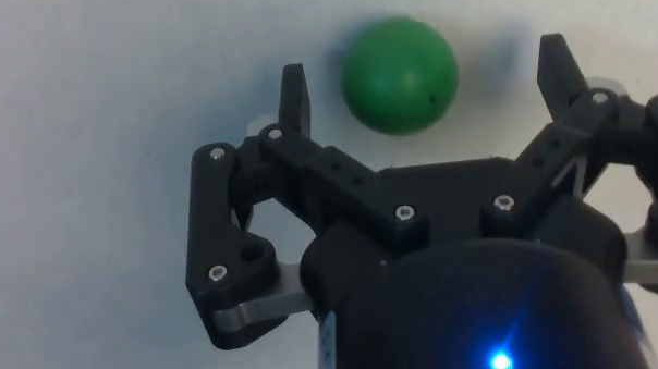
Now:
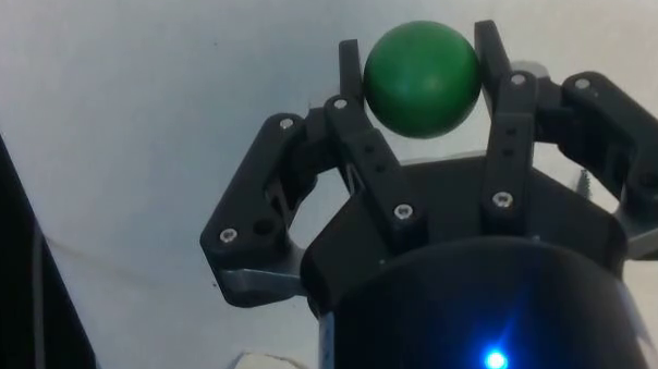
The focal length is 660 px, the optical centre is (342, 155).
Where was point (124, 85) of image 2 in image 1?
[33, 200]
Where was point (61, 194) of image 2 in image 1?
out of view
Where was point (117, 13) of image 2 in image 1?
[16, 120]
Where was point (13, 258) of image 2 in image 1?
out of view
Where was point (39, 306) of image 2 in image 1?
out of view
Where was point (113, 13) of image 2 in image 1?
[11, 121]
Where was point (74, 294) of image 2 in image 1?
out of view
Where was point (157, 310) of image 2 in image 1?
out of view
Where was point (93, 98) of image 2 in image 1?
out of view
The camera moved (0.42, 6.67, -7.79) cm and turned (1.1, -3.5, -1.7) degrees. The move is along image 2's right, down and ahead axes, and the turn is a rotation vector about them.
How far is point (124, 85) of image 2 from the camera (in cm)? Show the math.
Same point in image 1: (33, 200)
Lens distortion: small
Without the rotation = (33, 200) rotated by (-1.1, 3.5, 1.7) degrees = (79, 203)
Parallax in y = 203 - 85 = 118 px
Pixels from centre = 203 - 155 = 48 px
Depth = (focal length * move down - pixels from centre * move ahead) / parallax = (660 * 6.67 - 48 * (-7.79)) / 118 = (4402.2 - (-373.92)) / 118 = 4776.12 / 118 = 40.5 cm
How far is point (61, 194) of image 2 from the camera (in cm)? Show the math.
Same point in image 1: out of view, so can't triangulate
Estimated depth ≈ 47.1 cm
